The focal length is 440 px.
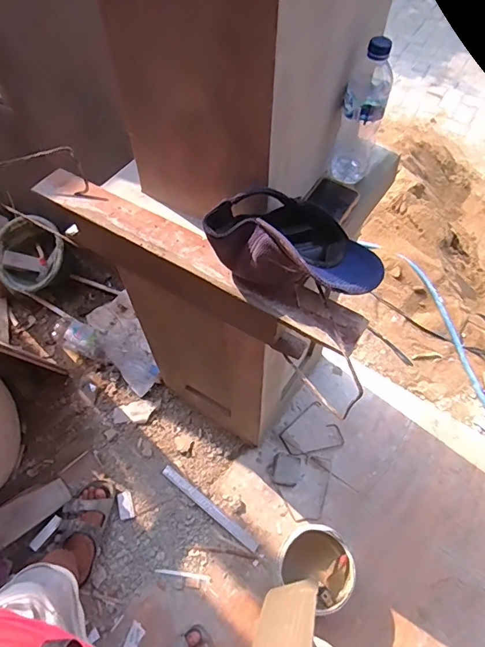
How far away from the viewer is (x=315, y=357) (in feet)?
4.391

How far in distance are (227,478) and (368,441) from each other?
434mm

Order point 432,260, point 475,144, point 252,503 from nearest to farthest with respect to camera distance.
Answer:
1. point 252,503
2. point 432,260
3. point 475,144

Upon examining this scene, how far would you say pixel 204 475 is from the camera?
1248 millimetres

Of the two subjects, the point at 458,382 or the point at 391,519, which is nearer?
the point at 391,519

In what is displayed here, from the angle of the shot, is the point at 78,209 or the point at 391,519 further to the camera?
the point at 391,519

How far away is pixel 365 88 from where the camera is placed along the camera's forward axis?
2.202 ft

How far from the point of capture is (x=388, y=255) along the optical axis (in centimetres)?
161.2

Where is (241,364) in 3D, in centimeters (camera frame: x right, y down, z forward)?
(-0.3, 8.7, 93.5)

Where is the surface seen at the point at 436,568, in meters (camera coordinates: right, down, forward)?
(0.496, 0.628, 1.120)

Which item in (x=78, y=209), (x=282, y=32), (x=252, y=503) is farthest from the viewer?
(x=252, y=503)

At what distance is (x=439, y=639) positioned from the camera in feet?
3.518

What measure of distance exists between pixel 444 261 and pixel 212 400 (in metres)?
1.004

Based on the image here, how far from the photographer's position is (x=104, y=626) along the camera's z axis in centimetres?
105.7

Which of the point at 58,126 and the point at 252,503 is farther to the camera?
the point at 252,503

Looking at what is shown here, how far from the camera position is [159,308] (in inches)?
37.60

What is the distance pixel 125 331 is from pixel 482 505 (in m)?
1.153

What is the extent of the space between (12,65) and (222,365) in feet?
2.800

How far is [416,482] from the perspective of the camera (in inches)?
49.24

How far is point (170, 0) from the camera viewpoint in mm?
488

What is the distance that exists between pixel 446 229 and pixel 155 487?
1.343 m

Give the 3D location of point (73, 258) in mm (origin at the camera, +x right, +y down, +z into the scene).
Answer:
(-563, -216, 1452)

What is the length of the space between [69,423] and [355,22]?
1160 millimetres
